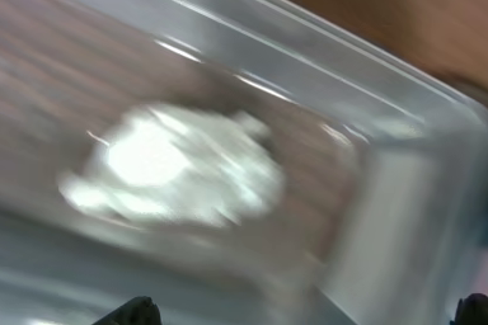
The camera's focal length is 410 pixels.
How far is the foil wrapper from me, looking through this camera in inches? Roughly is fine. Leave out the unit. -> 9
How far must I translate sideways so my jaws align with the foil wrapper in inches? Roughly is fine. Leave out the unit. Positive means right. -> -3
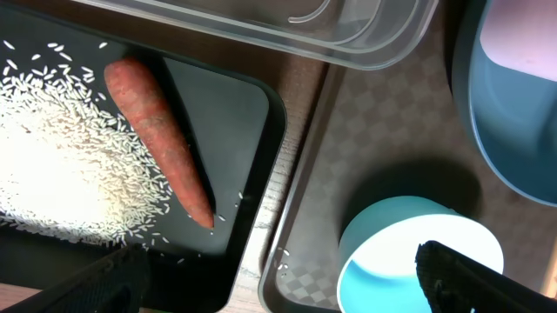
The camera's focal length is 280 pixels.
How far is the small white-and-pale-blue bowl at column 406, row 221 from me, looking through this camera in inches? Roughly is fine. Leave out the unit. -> 7
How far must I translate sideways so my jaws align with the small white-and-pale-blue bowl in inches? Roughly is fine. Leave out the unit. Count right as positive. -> 3
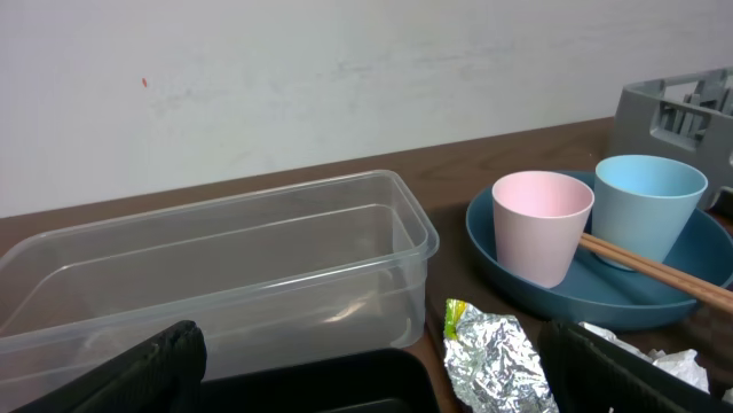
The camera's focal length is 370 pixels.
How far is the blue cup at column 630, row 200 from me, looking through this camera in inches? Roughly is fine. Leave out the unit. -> 11
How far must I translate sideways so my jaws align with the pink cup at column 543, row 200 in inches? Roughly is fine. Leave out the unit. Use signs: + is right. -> 6
